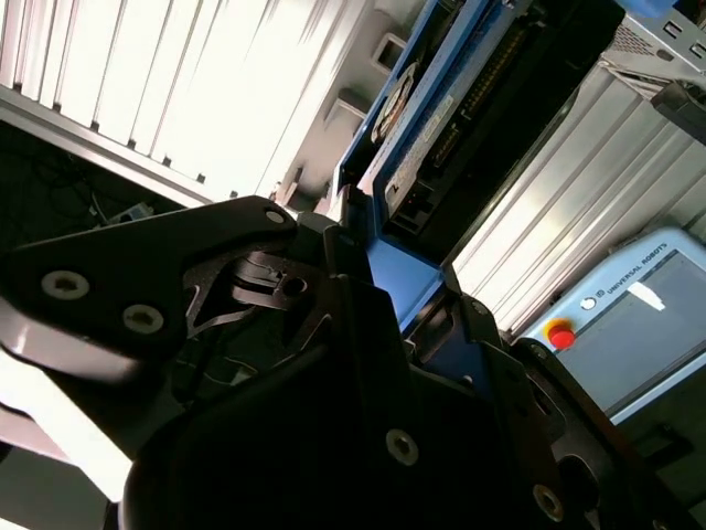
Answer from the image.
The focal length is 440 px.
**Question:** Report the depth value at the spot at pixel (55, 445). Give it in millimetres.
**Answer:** About 76mm from the camera.

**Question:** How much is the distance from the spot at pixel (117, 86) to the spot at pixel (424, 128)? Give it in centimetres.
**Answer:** 42.2cm

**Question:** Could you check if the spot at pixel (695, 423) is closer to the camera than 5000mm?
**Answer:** yes

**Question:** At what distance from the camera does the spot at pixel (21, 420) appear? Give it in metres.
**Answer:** Roughly 0.075m.

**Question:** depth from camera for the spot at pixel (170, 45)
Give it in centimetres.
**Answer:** Roughly 42.0cm from the viewpoint.

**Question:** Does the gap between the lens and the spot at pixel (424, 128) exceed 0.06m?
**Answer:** yes

